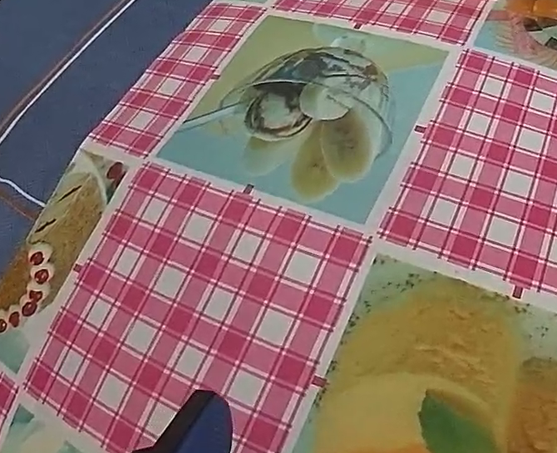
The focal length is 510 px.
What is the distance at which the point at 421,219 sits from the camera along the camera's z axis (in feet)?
0.673

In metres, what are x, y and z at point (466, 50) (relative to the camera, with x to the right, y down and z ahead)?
(0.096, -0.096, 0.249)

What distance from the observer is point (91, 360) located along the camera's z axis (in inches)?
8.09

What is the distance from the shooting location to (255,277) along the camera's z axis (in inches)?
8.21

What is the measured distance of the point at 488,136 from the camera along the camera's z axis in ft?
0.721

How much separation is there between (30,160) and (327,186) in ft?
0.597

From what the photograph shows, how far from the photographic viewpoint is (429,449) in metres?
0.160

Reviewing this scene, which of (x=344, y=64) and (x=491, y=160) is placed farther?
(x=344, y=64)

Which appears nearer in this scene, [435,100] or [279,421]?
[279,421]

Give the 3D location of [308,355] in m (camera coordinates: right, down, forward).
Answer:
(0.010, 0.048, 0.188)

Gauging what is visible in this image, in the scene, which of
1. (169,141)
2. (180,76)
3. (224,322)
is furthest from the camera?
(180,76)

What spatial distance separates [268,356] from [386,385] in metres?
0.046

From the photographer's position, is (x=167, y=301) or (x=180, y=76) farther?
(x=180, y=76)

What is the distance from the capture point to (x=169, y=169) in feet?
0.805

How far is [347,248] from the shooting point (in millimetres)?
205

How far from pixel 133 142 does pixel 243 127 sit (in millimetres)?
60

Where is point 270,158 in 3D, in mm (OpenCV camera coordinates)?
(-4, -31, 237)

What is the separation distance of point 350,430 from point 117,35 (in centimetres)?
28.8

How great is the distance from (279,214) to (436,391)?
9.7cm

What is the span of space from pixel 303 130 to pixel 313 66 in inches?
1.71

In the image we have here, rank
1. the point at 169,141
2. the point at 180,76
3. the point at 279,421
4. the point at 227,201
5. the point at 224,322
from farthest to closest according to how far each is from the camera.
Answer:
1. the point at 180,76
2. the point at 169,141
3. the point at 227,201
4. the point at 224,322
5. the point at 279,421

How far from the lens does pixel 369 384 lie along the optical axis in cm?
17.7

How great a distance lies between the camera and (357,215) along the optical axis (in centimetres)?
21.2
